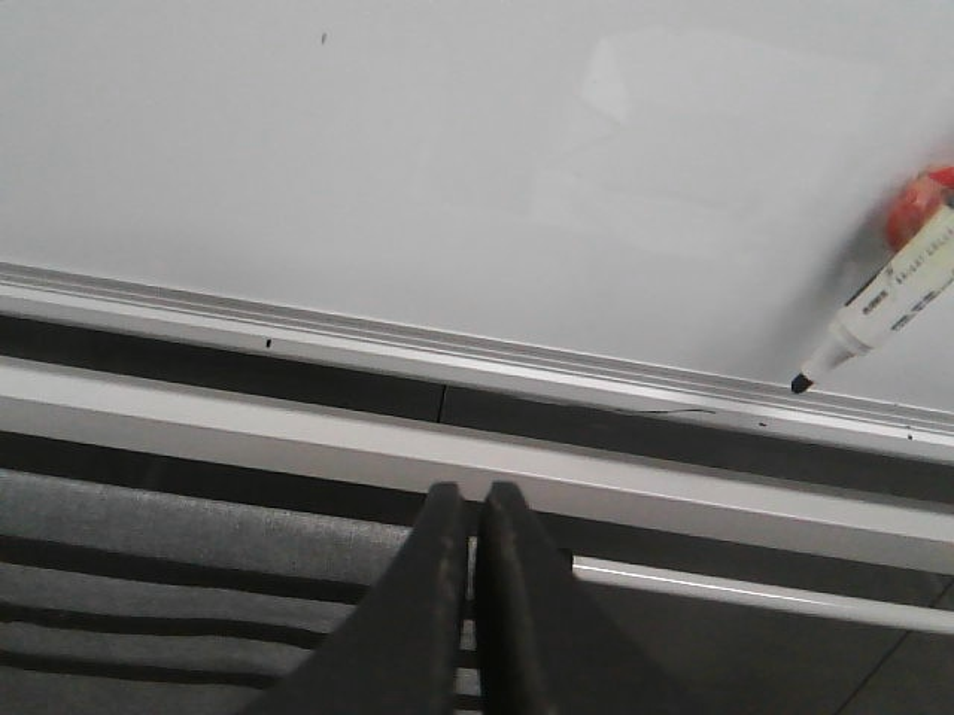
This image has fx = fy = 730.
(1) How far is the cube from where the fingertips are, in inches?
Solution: can't see any cube
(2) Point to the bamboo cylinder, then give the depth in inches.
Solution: not in frame
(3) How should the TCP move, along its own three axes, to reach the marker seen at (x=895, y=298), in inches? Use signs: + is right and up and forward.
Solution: 4.3, 0.4, 3.3
